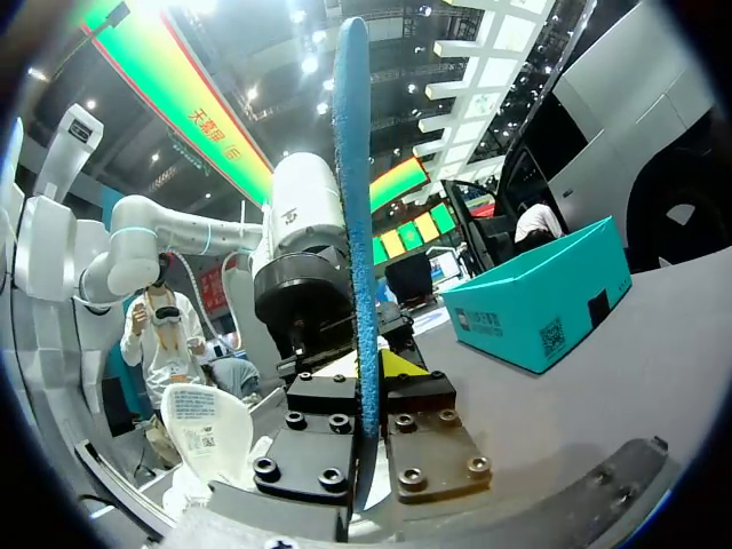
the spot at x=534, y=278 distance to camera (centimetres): 25.9
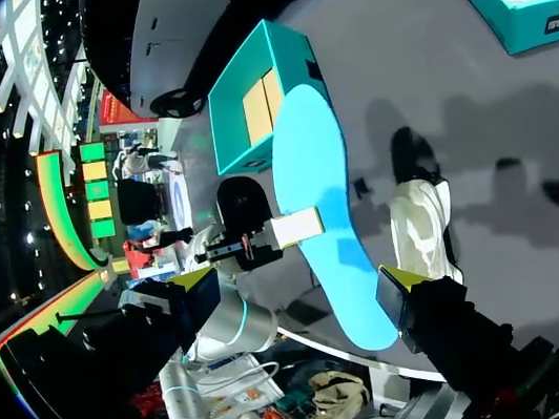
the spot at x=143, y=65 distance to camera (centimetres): 179.3
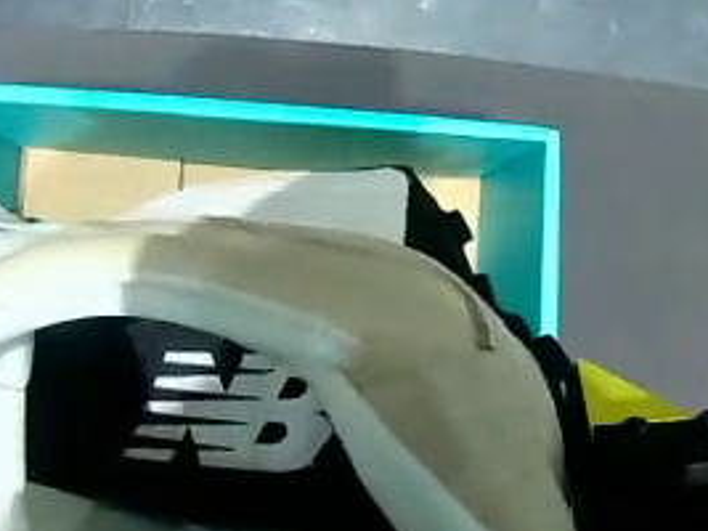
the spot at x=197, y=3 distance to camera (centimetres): 112.5
